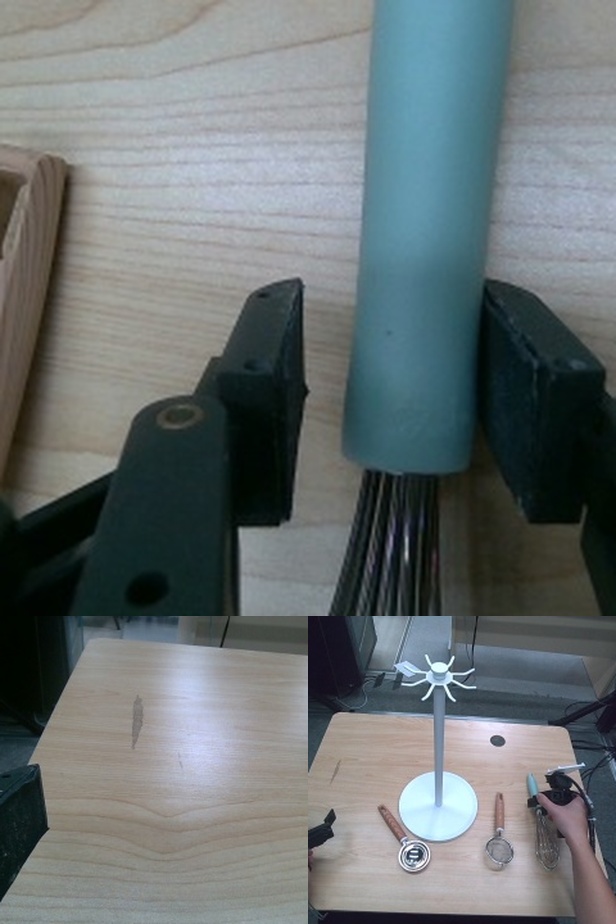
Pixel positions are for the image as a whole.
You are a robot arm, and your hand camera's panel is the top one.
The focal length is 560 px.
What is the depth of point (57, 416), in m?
0.139
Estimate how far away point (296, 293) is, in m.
0.092
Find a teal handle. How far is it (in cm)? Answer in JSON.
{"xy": [430, 232], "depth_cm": 8.3}
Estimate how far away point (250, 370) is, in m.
0.072
